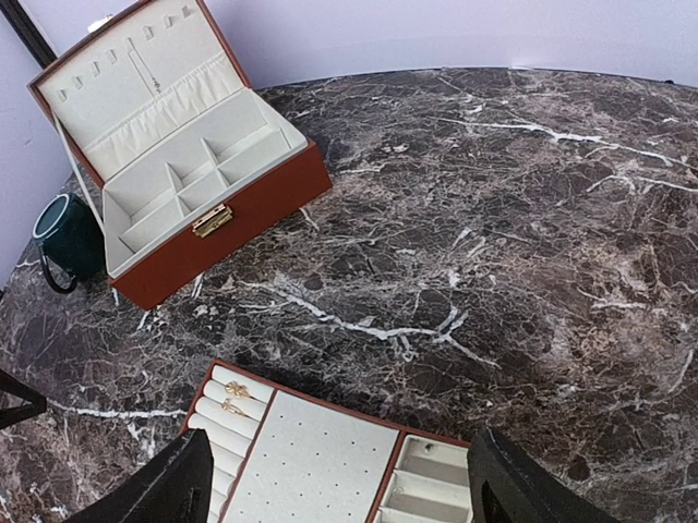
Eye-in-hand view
[request] How far is the wooden box at 178,144 laterally from where the fingertips are?
1. left 19.9 cm
2. right 19.9 cm
[reply] 1
[request] Is the dark green cup at 69,239 left or right of the gripper, and by how much?
1. left 32.0 cm
2. right 32.0 cm
[reply] 1
[request] What's the camera depth reading for the dark green cup at 69,239?
1. 57.1 cm
2. 36.3 cm
[reply] 2
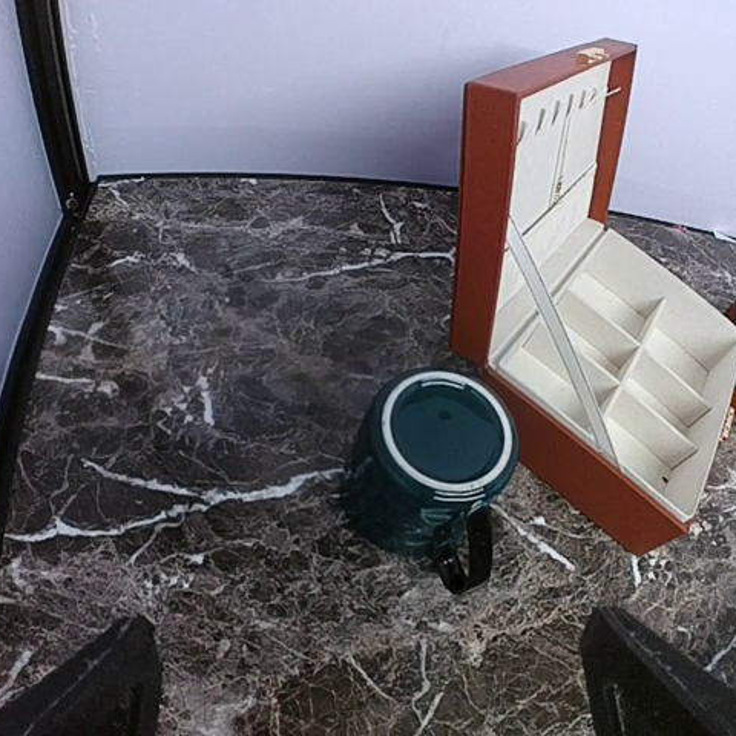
[request] How far is the dark green cup at 433,459 laterally from where the fingertips are?
1. left 3.2 cm
2. right 3.2 cm
[reply] 2
[request] Is the wooden box at 644,368 left or right of the gripper, and by how much?
1. right 23.1 cm
2. left 23.1 cm
[reply] 1
[request] What's the camera depth reading for the wooden box at 644,368?
1. 39.4 cm
2. 83.3 cm
3. 27.1 cm
4. 57.3 cm
[reply] 1
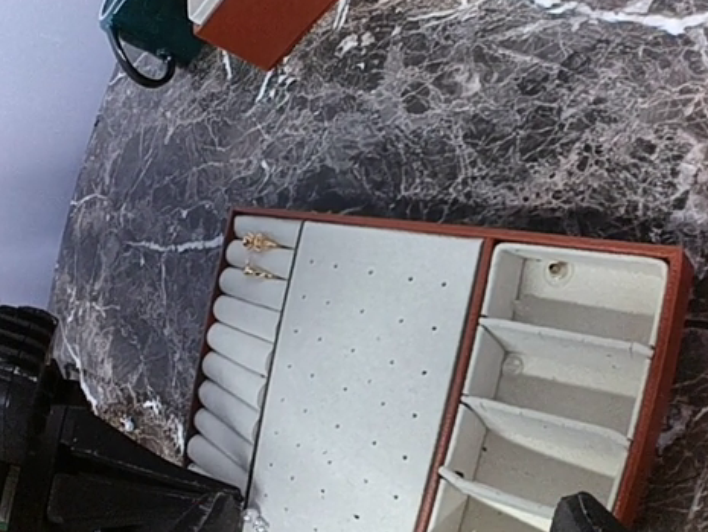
[request] How far is the dark green cup at 145,5 laterally from where the fingertips are?
1. left 19.8 cm
2. right 19.8 cm
[reply] 1
[request] What's the camera depth reading for the dark green cup at 145,5?
1. 34.7 cm
2. 50.5 cm
[reply] 1
